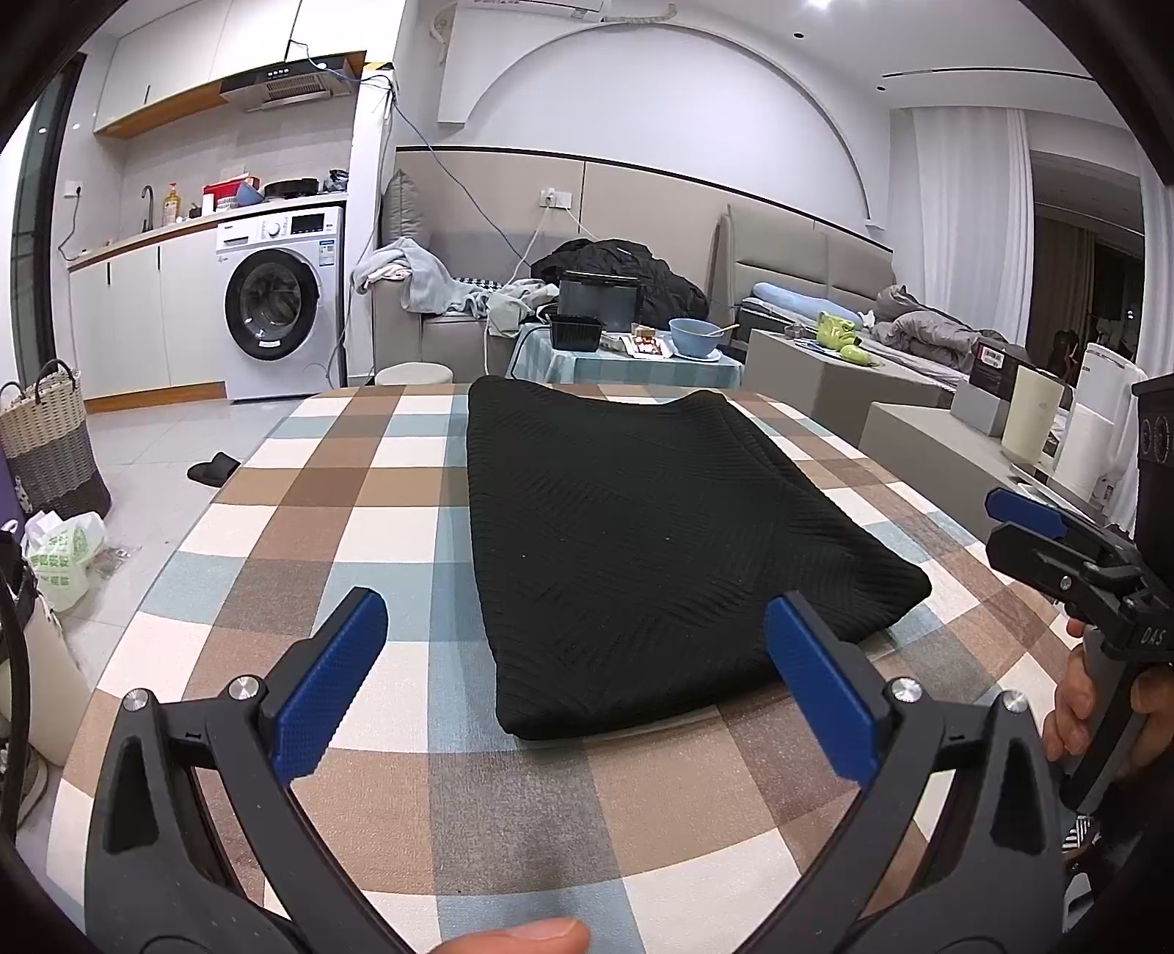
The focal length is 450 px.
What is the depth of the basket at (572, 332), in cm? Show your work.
Actual size ≈ 14.1 cm
Endpoints: (551, 331), (600, 335)
Size in pixels = √((600 - 551)² + (335 - 331)²) = 49 px
Distance = focal length · actual size / size in pixels = 450 · 14.1 / 49 = 129.5 cm
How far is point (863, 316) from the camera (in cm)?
276.8
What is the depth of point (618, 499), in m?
0.32
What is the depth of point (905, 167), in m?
2.74
